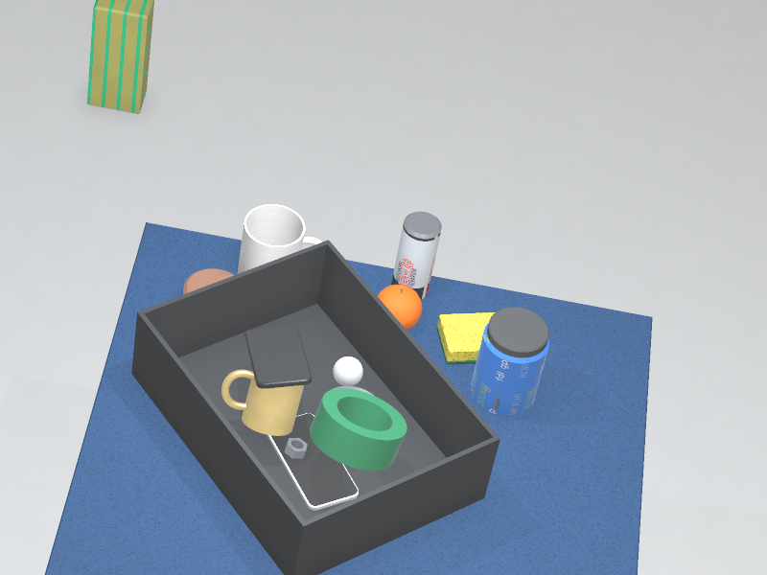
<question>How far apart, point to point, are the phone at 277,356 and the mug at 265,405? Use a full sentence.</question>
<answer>The segment joining the phone at 277,356 and the mug at 265,405 has a length of 0.07 m.</answer>
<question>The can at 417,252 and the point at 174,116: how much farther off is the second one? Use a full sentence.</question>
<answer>From the viewpoint, the point at 174,116 is farther than the can at 417,252 by approximately 1.41 m.</answer>
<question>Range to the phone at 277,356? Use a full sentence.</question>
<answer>Measured from the camera, the phone at 277,356 is 3.03 m away.</answer>
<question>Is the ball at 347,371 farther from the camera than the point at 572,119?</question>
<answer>Nope.</answer>
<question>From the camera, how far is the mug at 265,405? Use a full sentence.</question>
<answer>The estimated depth of the mug at 265,405 from the camera is 3.02 m.</answer>
